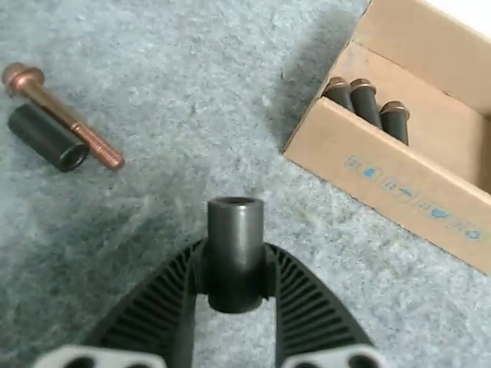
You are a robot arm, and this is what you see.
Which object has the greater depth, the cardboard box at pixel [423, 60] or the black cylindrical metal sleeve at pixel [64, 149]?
The cardboard box

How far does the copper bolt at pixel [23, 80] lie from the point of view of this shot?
6.9 inches

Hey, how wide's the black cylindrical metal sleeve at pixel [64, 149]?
0.7 inches

